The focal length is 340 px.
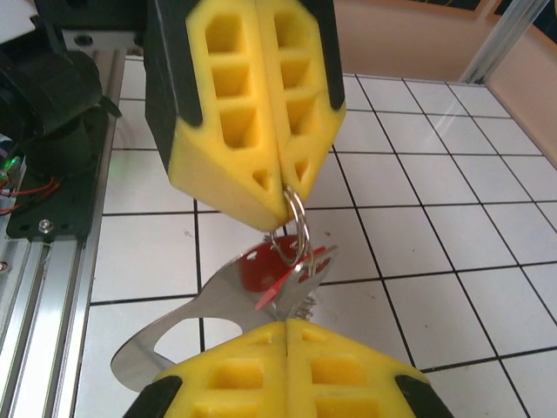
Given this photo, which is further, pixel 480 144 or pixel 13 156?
pixel 480 144

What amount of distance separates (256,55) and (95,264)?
31.4 cm

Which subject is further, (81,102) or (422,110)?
(422,110)

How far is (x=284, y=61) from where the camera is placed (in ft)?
0.312

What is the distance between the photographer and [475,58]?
739mm

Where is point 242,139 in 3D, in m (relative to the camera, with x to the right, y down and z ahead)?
(-0.011, -0.021, 0.101)

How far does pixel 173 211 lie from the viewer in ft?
1.270

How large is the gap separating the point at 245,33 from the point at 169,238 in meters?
0.306

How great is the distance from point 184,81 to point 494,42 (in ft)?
2.772

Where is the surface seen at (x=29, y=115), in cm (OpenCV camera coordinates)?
(-20.7, -8.1, 28.3)

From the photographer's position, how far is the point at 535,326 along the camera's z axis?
15.27 inches

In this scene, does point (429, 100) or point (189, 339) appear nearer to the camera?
point (189, 339)

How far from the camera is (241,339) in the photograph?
0.079 meters

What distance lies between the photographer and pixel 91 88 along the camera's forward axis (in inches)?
12.43

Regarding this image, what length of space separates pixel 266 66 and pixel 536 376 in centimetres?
42.9

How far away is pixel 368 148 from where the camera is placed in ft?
1.701

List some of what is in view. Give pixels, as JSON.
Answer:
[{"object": "small silvery toothed keys", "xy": [305, 297]}]

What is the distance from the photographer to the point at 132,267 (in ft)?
1.112
